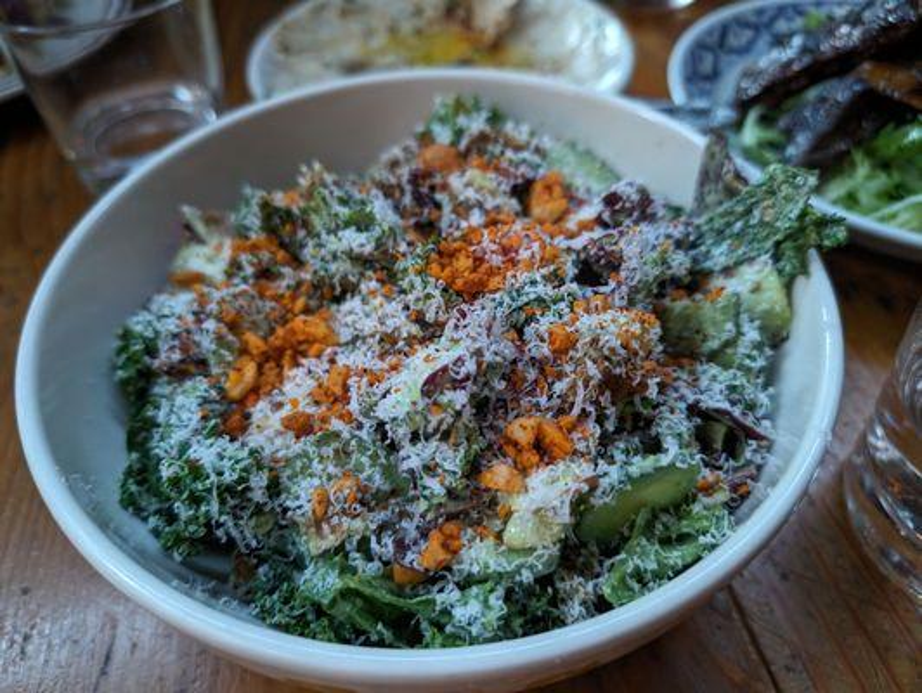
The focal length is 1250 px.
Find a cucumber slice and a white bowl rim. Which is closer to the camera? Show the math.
Cucumber slice: pixel (638, 499), depth ≈ 31.0 cm
White bowl rim: pixel (397, 659), depth ≈ 27.5 cm
Depths: 27.5 < 31.0
Closer to the camera: white bowl rim
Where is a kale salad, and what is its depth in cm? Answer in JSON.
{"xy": [463, 383], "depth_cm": 31.2}
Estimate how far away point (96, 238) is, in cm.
37.6
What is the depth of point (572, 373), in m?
0.316
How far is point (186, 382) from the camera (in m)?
0.353
